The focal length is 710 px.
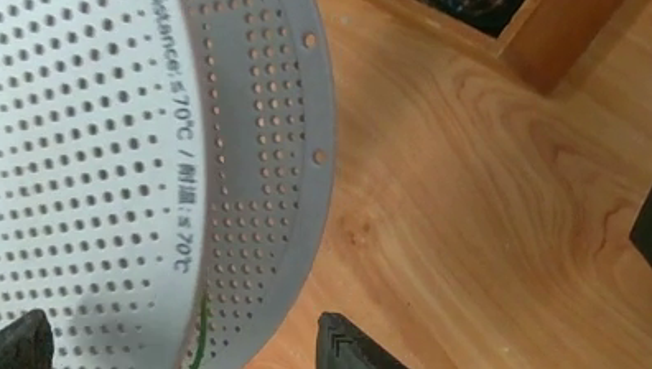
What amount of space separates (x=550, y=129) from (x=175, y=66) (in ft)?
0.866

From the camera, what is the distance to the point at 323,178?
18.9 cm

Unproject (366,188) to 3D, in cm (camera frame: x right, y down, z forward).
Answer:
(2.1, 0.3, 42.0)

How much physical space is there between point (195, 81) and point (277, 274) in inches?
3.34

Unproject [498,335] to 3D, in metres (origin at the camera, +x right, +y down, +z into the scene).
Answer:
(0.077, 0.070, 0.338)

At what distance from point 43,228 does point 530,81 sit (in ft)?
0.860

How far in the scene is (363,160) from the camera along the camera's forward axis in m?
0.428

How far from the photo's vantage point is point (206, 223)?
132mm

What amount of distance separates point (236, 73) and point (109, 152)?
65 millimetres

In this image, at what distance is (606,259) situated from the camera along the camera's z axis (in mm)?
320

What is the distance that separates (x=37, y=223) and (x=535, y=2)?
0.250m

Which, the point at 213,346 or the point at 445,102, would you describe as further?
the point at 445,102

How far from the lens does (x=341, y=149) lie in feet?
1.451

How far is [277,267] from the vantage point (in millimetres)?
199

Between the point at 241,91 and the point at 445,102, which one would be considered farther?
the point at 445,102

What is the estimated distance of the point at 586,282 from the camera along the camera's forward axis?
32.2 cm

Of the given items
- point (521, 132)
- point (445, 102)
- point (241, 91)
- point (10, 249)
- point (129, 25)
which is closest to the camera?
point (129, 25)

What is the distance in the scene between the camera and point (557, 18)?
338mm

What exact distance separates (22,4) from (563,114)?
276mm

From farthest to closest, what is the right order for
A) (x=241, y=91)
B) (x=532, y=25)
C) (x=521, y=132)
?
(x=521, y=132) → (x=532, y=25) → (x=241, y=91)

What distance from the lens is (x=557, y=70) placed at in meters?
0.358

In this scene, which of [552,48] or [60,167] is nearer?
[60,167]

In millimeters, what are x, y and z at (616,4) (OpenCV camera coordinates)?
(130, -82, 355)
